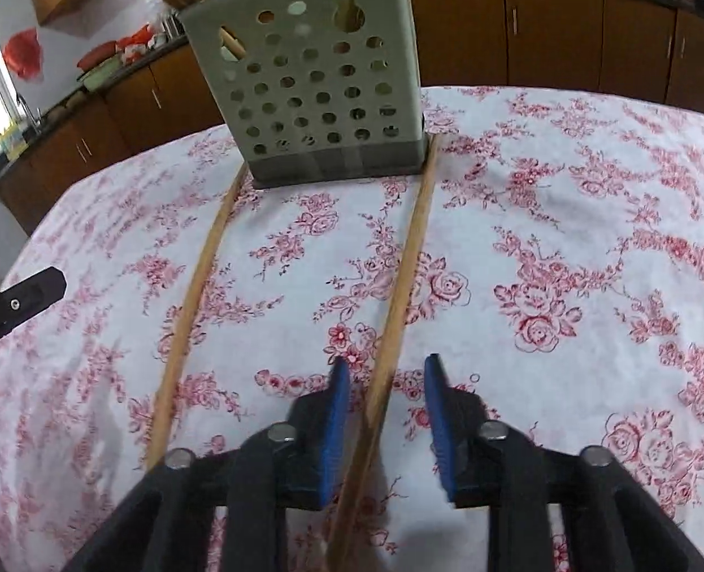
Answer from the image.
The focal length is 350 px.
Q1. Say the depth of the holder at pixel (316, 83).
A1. Depth: 6.9 inches.

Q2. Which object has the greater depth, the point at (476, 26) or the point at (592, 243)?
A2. The point at (476, 26) is the farther one.

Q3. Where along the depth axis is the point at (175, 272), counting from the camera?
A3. It's 8.2 inches away.

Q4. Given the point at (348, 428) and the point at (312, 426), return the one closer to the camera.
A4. That would be the point at (312, 426).

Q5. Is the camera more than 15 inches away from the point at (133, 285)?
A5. No

